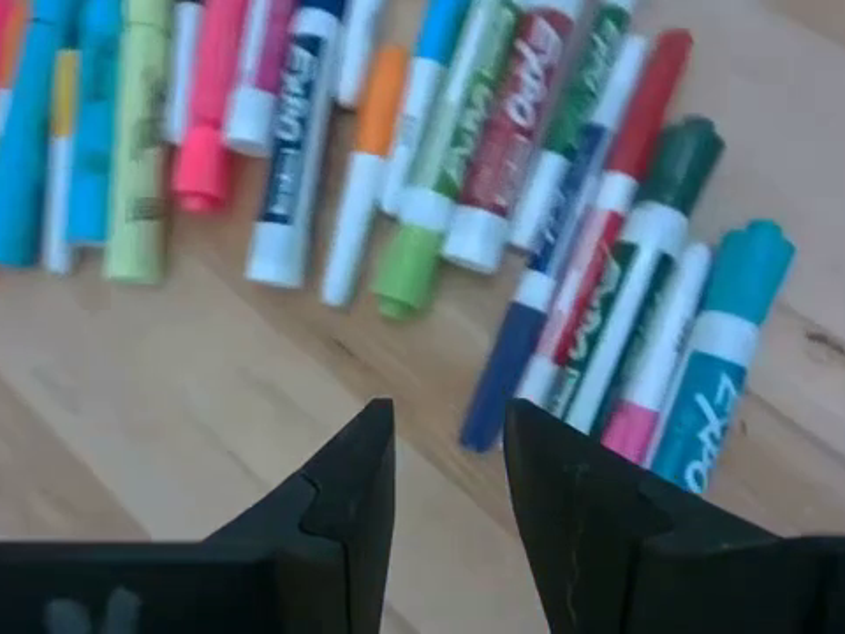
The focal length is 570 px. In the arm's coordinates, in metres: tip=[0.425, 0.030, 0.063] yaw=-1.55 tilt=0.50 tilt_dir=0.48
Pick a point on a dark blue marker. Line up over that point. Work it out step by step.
Dark blue marker: at (520, 349)
Where the gripper would land: (482, 397)
Gap right in the image ≈ 0.011 m
Gap up in the image ≈ 0.015 m
Image right, in the arm's axes = (cos(yaw), sin(yaw)) = (cos(-1.55), sin(-1.55)) = (0.021, -1.000)
Image up, in the arm's axes = (-sin(yaw), cos(yaw)) = (1.000, 0.021)
Move = gap right × image right + gap up × image up = 0.011 × (0.021, -1.000) + 0.015 × (1.000, 0.021) = (0.015, -0.011) m
New position = tip + move = (0.425, 0.030) + (0.015, -0.011) = (0.440, 0.019) m
Length of the move = √(0.015² + (-0.011)²) = 0.019 m
Lined up to begin with (within 0.02 m)? 0.019 < 0.02, so yes
